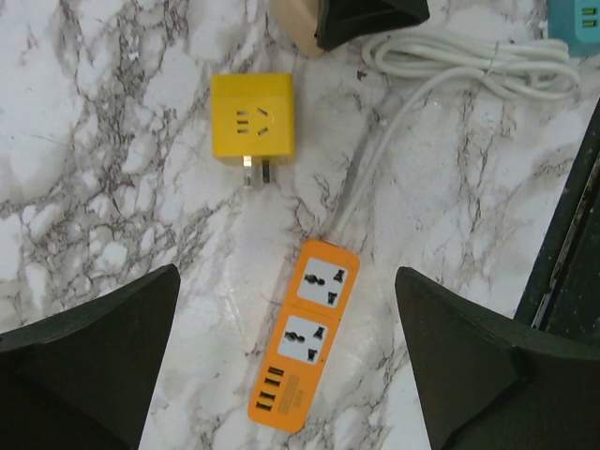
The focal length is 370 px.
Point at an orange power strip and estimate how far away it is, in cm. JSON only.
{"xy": [325, 272], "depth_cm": 29.7}
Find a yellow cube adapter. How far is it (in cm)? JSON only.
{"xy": [253, 103], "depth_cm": 26.0}
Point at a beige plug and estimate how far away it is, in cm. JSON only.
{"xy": [296, 16], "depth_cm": 25.1}
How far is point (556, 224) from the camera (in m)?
0.335
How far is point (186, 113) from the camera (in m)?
0.316
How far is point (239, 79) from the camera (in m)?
0.259
